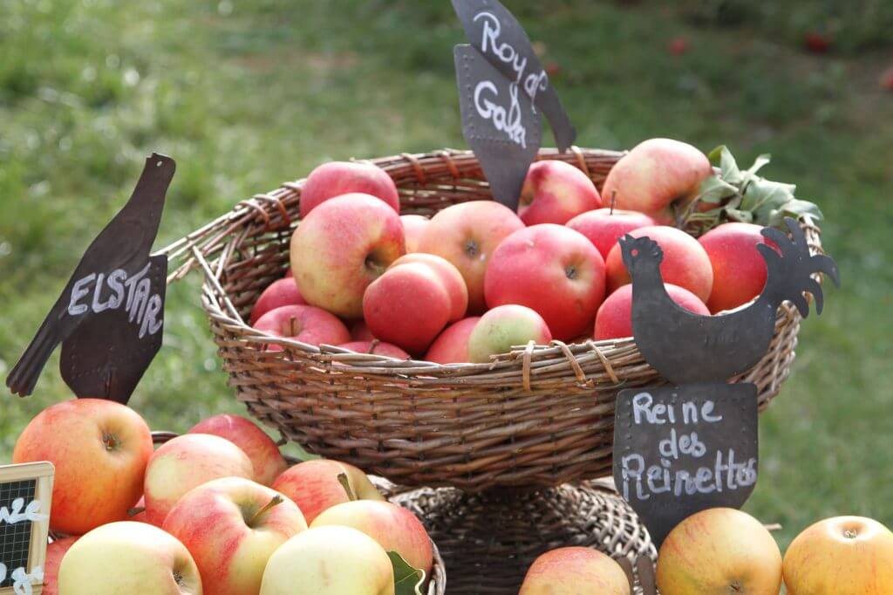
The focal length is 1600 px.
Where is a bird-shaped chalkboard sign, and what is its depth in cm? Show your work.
Pixel: (699, 400)
Edge pixels: (651, 536), (764, 229)
Size in pixels = √((764 − 651)² + (536 − 229)²) = 327 px
Real size ≈ 19.4 cm
Depth = focal length × real size ÷ size in pixels = 1600 × 19.4 ÷ 327 = 94.9 cm
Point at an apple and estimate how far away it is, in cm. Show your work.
Pixel: (128, 564)
Edge pixels: (63, 562), (194, 564)
Size in pixels = √((194 − 63)² + (564 − 562)²) = 131 px
Real size ≈ 6.8 cm
Depth = focal length × real size ÷ size in pixels = 1600 × 6.8 ÷ 131 = 83.1 cm
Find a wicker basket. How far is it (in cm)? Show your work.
Pixel: (429, 399)
Edge pixels: (174, 277), (764, 407)
Size in pixels = √((764 − 174)² + (407 − 277)²) = 604 px
Real size ≈ 36.7 cm
Depth = focal length × real size ÷ size in pixels = 1600 × 36.7 ÷ 604 = 97.2 cm
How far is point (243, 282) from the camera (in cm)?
118.4
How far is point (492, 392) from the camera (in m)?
0.95
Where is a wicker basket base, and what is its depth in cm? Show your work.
Pixel: (522, 529)
Edge pixels: (392, 500), (640, 525)
Size in pixels = √((640 − 392)² + (525 − 500)²) = 249 px
Real size ≈ 17.6 cm
Depth = focal length × real size ÷ size in pixels = 1600 × 17.6 ÷ 249 = 113.1 cm
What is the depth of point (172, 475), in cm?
93.5
